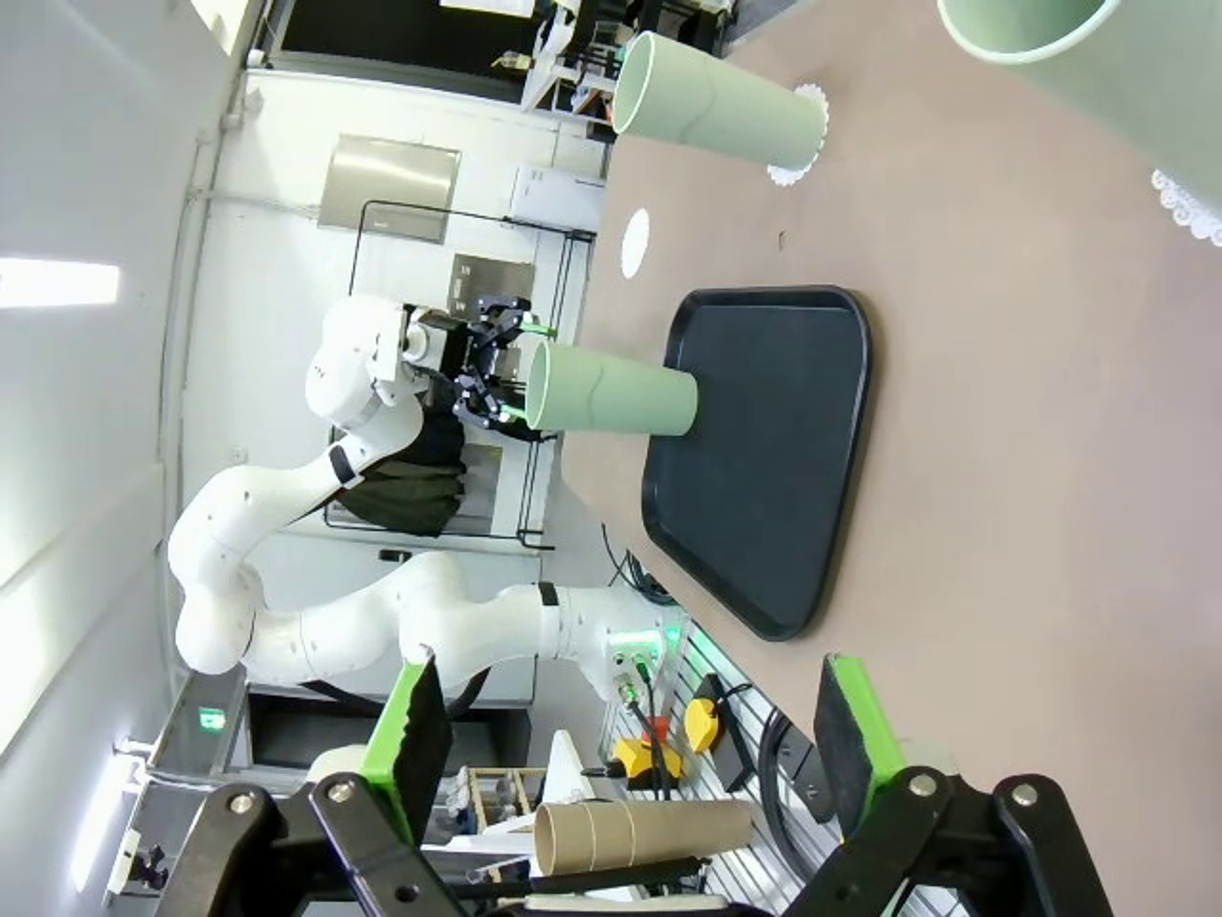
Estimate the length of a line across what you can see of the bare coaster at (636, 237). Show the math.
Physical span ≈ 9.9 cm
Edge pixels: (626, 278), (643, 209)
Span in pixels = √((643 - 626)² + (278 - 209)²) = 71 px
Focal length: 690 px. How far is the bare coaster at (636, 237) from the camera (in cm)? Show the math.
Distance from the camera = focal length · physical span / span in pixels = 690 · 9.9 / 71 = 96.2 cm
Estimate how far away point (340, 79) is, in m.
3.621
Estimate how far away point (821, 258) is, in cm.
49.7
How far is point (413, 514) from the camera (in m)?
4.095
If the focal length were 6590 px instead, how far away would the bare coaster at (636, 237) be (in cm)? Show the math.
Distance from the camera = focal length · physical span / span in pixels = 6590 · 9.9 / 71 = 918.9 cm
